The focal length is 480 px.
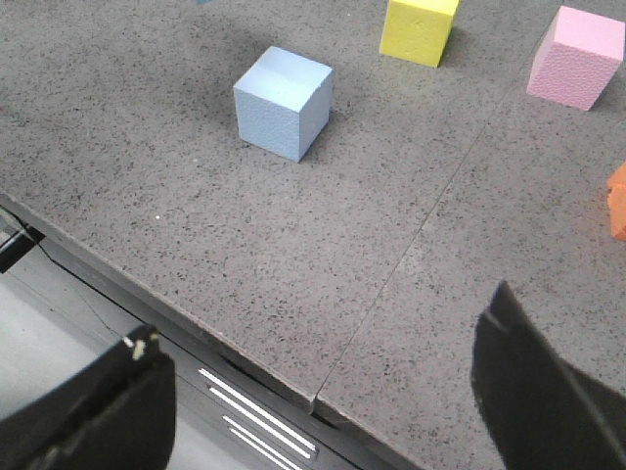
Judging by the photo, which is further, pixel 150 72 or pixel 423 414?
pixel 150 72

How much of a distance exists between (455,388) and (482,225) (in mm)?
134

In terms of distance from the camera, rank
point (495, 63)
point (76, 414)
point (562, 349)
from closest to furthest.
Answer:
point (76, 414), point (562, 349), point (495, 63)

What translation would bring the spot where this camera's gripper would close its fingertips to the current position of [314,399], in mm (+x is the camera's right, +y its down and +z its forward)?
(0, 80, 191)

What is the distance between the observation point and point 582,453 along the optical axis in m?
0.071

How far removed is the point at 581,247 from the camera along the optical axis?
1.240 feet

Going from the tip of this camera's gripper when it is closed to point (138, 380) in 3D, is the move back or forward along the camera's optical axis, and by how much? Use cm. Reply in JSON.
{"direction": "back", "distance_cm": 2.0}

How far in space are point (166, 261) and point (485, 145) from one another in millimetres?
292

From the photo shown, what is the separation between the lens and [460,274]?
36.0 cm

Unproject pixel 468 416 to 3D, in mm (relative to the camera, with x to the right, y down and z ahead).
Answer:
(99, 121, 304)

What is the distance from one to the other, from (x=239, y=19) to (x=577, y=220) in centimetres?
38.8

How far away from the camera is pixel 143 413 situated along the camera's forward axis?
0.099 metres

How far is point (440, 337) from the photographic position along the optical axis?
0.332m

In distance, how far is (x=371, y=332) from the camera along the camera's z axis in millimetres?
332

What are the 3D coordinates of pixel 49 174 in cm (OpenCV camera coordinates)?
(-21.3, -4.0, 39.7)

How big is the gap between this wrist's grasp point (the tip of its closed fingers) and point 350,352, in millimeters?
216

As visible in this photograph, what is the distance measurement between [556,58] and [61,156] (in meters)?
0.441

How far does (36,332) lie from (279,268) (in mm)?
974

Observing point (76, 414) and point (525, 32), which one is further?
point (525, 32)

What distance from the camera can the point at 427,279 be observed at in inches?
14.04

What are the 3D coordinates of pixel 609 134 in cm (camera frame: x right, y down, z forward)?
(27.6, -8.2, 44.8)

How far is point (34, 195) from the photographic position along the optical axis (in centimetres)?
38.5

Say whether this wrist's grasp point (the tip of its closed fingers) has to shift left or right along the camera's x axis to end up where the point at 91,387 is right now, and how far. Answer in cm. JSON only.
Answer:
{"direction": "left", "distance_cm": 4.1}

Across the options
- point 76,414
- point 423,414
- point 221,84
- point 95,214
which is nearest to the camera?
point 76,414

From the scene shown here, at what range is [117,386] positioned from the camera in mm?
89

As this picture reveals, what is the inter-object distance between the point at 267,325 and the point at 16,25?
424 mm
